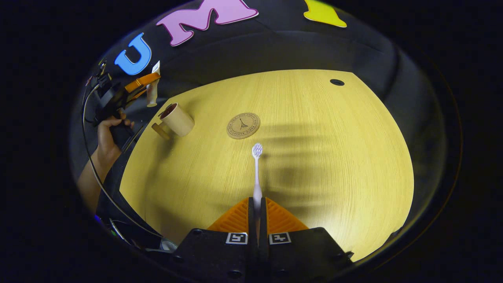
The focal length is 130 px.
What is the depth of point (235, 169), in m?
0.260
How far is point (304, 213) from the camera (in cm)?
17.2
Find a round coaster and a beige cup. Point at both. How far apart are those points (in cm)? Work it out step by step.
Round coaster: pixel (243, 125), depth ≈ 32.5 cm
Beige cup: pixel (177, 120), depth ≈ 32.9 cm
Difference across the image ≈ 20.6 cm
Depth difference = 32.9 − 32.5 = 0.4 cm
Straight-line distance = √(difference across the image² + depth difference²) = √(20.6² + 0.4²) = 20.6 cm
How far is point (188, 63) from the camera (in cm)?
41.2
